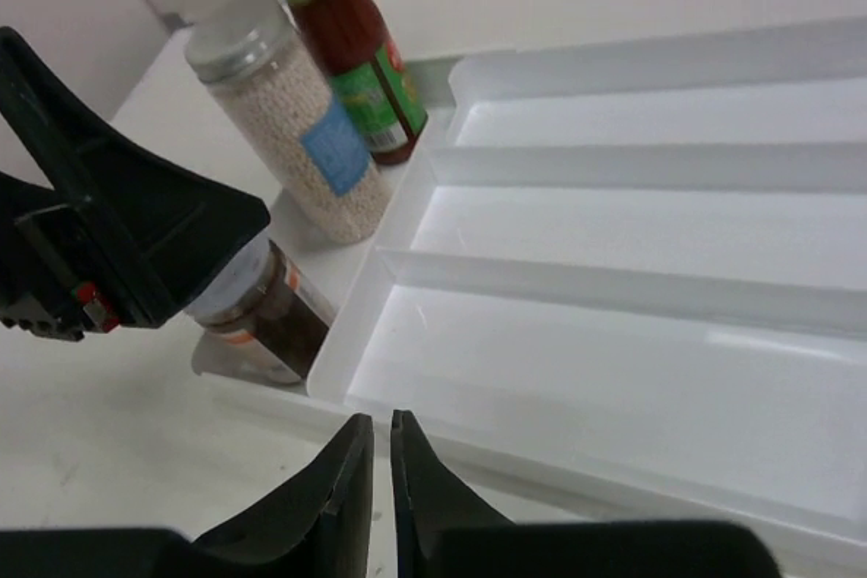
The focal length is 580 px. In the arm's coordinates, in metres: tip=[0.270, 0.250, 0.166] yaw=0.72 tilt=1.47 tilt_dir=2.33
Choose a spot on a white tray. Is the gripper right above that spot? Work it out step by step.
White tray: pixel (608, 294)
Spot straight below the gripper: (521, 556)
Gap right in the image ≈ 0.063 m
Gap up in the image ≈ 0.122 m
Image right, in the arm's axes = (cos(yaw), sin(yaw)) = (cos(0.72), sin(0.72)) = (0.752, 0.659)
Image up, in the arm's axes = (-sin(yaw), cos(yaw)) = (-0.659, 0.752)
Move = gap right × image right + gap up × image up = 0.063 × (0.752, 0.659) + 0.122 × (-0.659, 0.752) = (-0.033, 0.133) m
New position = tip + move = (0.270, 0.250) + (-0.033, 0.133) = (0.237, 0.383) m
Distance to move = √((-0.033)² + 0.133²) = 0.137 m
Lined up (within 0.02 m)? 0.137 ≥ 0.02, so no
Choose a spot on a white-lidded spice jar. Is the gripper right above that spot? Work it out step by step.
White-lidded spice jar: pixel (247, 53)
Spot straight below the gripper: (521, 556)
Gap right in the image ≈ -0.071 m
Gap up in the image ≈ 0.214 m
Image right, in the arm's axes = (cos(yaw), sin(yaw)) = (cos(0.72), sin(0.72)) = (0.752, 0.659)
Image up, in the arm's axes = (-sin(yaw), cos(yaw)) = (-0.659, 0.752)
Move = gap right × image right + gap up × image up = -0.071 × (0.752, 0.659) + 0.214 × (-0.659, 0.752) = (-0.194, 0.114) m
New position = tip + move = (0.270, 0.250) + (-0.194, 0.114) = (0.076, 0.364) m
Distance to move = √((-0.194)² + 0.114²) = 0.225 m
Lined up (within 0.02 m)? 0.225 ≥ 0.02, so no
